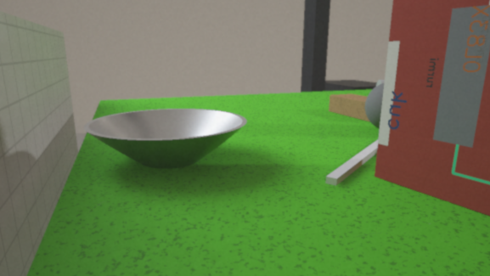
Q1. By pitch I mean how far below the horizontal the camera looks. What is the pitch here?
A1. 14 degrees

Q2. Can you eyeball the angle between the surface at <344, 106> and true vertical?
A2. 0 degrees

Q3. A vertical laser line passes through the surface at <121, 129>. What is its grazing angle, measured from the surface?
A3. 50 degrees

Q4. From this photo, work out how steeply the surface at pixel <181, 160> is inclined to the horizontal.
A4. 38 degrees

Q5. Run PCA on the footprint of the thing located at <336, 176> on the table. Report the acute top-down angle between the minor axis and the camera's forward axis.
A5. 55 degrees

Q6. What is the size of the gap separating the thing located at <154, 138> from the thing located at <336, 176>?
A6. 8.6cm

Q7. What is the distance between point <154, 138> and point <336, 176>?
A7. 20.1cm

